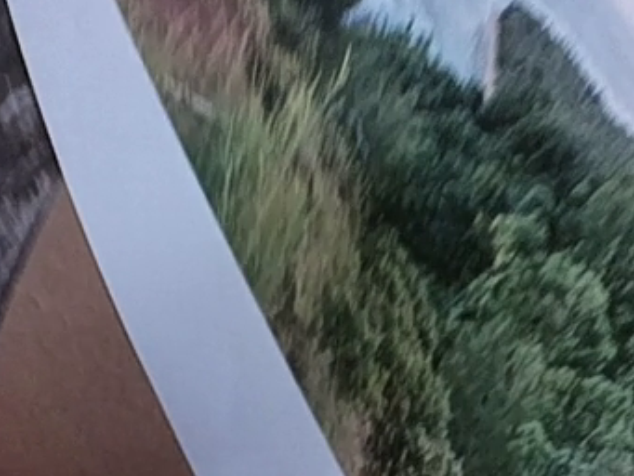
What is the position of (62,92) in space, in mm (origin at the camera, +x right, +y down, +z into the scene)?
(-85, -49, 198)

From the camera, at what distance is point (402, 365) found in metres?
0.18

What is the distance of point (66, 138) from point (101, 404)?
85 millimetres

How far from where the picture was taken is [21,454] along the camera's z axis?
0.515 ft

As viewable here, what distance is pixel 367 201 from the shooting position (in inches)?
7.62

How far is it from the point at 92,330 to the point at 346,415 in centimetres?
7.7

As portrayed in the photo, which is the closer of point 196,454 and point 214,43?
point 196,454

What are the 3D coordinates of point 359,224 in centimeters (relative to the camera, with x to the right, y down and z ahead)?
(1.3, -0.4, 19.2)

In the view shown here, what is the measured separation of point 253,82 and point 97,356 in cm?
9.8

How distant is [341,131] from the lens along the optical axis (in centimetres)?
19.8

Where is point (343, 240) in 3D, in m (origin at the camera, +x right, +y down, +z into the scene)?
(0.008, 0.001, 0.191)

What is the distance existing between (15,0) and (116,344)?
0.440 ft

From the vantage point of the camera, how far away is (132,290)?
0.593ft

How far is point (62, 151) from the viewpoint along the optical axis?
0.629ft

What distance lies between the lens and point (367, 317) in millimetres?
186

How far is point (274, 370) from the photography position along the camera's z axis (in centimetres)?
18.0

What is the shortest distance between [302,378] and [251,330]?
0.066 feet

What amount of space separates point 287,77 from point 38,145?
3.29 inches

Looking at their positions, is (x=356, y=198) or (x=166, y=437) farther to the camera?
(x=356, y=198)

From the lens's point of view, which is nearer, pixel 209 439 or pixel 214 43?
pixel 209 439

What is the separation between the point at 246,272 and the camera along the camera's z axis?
188mm
